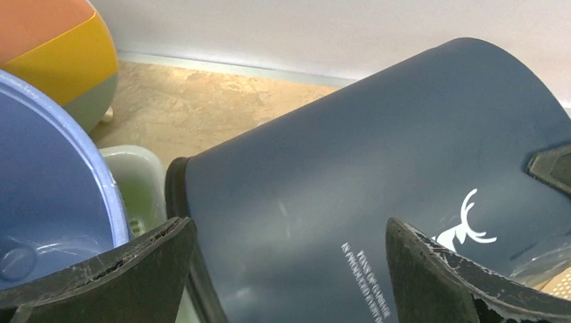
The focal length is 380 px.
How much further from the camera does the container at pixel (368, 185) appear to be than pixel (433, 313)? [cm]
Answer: 12.9 centimeters, approximately.
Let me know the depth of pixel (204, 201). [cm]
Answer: The camera is 23.3 centimeters from pixel (204, 201).
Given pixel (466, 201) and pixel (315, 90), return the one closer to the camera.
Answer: Pixel (466, 201) is closer.
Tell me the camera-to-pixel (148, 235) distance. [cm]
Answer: Roughly 11.8 centimeters.
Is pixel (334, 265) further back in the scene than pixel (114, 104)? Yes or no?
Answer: no
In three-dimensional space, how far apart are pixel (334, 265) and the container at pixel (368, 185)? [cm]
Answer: It's about 5.1 centimeters.
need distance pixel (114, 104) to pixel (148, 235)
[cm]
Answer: Estimated: 44.4 centimeters.
